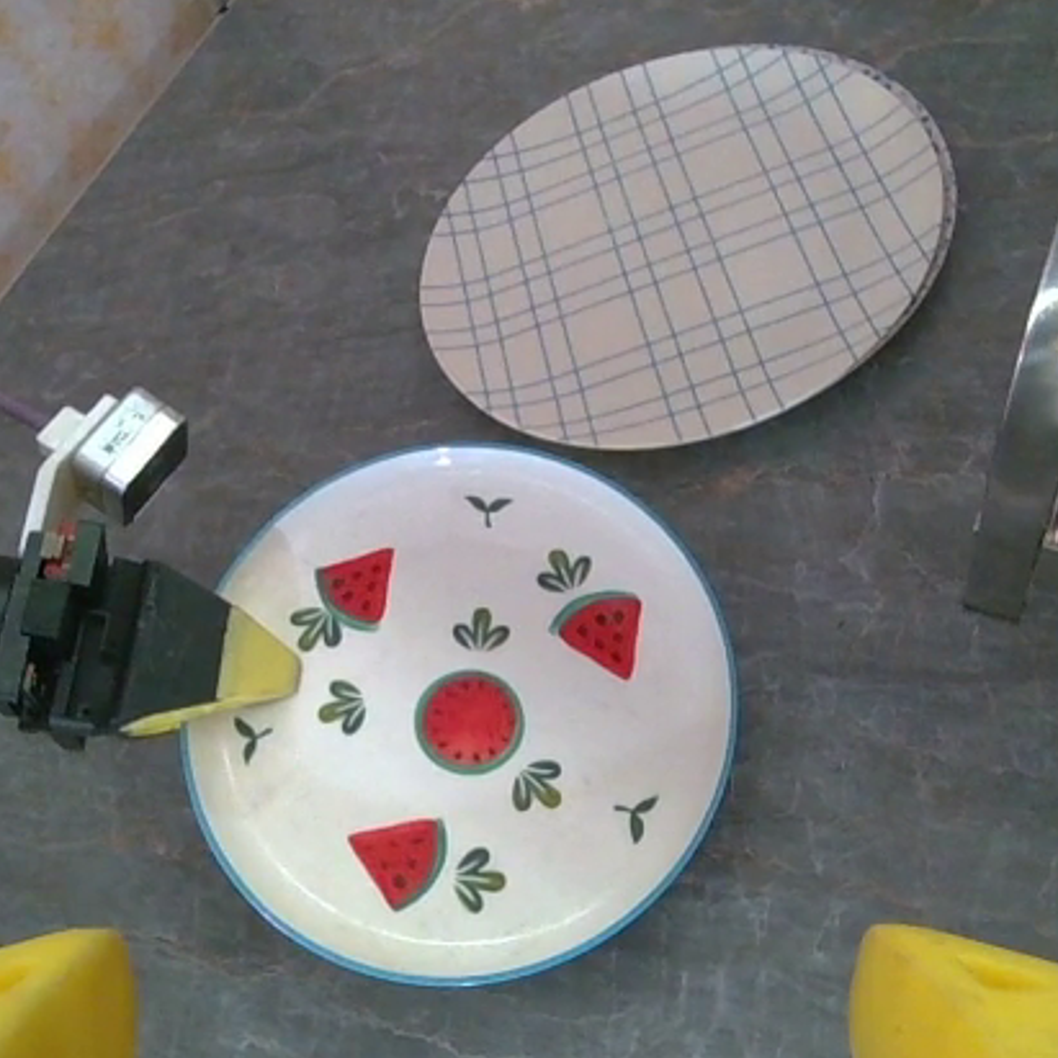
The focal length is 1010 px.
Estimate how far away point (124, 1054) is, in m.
0.09
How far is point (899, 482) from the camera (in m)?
0.42
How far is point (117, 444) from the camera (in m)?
0.38
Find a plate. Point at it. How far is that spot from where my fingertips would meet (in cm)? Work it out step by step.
Where the fingertips would meet: pixel (493, 975), depth ~ 9.3 cm
Plate: pixel (492, 770), depth ~ 39.0 cm
Ahead = object depth - fingertip depth = 39.0 - 9.3 = 29.7 cm
Right of the fingertips ~ 0.1 cm
Down from the fingertips ~ 3.2 cm
Straight-line distance = sqrt(ahead**2 + right**2 + down**2) = sqrt(29.7**2 + 0.1**2 + 3.2**2) = 29.9 cm
